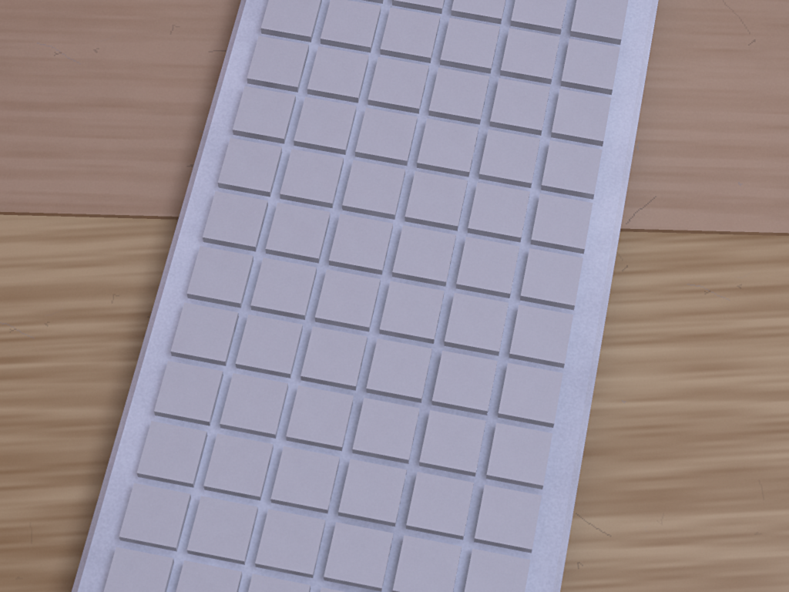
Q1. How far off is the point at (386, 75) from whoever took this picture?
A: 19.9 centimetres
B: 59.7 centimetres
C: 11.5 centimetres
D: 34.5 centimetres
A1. B

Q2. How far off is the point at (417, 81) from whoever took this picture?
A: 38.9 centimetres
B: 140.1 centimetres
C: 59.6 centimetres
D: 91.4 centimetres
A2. C

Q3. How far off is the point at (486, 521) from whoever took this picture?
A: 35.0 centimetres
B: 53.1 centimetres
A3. B

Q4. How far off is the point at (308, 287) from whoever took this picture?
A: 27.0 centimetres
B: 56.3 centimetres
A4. B

